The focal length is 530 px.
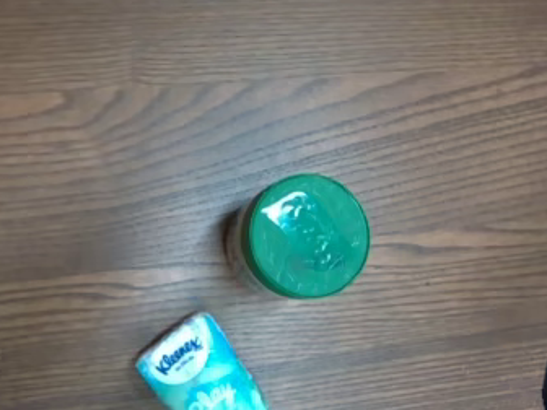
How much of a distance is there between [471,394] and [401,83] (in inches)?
8.81

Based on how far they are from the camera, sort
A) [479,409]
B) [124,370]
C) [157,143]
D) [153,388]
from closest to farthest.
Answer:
[153,388] → [124,370] → [157,143] → [479,409]

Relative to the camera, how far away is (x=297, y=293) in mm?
273

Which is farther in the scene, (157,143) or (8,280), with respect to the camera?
(157,143)

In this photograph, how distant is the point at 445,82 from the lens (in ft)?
1.331

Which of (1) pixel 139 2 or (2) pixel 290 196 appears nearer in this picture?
(2) pixel 290 196

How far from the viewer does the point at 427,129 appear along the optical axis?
397 mm

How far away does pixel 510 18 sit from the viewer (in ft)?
1.401

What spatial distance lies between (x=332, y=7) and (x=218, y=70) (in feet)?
0.338

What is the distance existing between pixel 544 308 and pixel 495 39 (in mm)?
207

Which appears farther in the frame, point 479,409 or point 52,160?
point 479,409

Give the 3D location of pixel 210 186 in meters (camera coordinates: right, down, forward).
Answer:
(-0.043, -0.013, 0.356)

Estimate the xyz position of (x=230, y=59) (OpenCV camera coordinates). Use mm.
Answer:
(-31, -104, 372)

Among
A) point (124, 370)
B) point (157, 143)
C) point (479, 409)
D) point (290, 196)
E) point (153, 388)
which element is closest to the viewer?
point (290, 196)

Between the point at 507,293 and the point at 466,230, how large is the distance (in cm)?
5.3

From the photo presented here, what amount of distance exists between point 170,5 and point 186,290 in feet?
0.658

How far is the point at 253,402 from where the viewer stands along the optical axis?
0.311m

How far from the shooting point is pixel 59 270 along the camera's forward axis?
0.327m

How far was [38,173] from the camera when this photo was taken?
13.09 inches

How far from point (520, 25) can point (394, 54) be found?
0.374 ft

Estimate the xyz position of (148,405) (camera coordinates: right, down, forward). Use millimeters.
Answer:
(-77, 124, 328)

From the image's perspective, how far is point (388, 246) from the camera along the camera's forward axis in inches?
14.84

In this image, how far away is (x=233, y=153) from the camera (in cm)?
36.2
